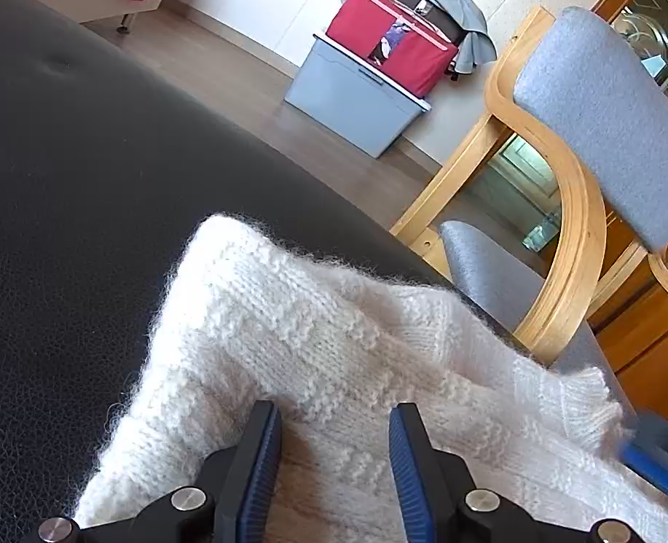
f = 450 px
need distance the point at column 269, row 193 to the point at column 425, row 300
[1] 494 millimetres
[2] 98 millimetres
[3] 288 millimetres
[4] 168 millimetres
[2]

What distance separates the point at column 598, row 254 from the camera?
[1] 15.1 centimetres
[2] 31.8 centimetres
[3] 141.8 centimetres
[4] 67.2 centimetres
[2]

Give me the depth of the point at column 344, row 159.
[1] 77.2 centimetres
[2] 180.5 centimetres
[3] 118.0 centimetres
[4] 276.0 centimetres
[2]

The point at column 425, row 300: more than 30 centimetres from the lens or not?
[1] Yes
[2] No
[2]

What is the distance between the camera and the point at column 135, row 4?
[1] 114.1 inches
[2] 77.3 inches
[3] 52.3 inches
[3]

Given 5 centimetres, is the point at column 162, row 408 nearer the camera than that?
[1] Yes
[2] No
[2]

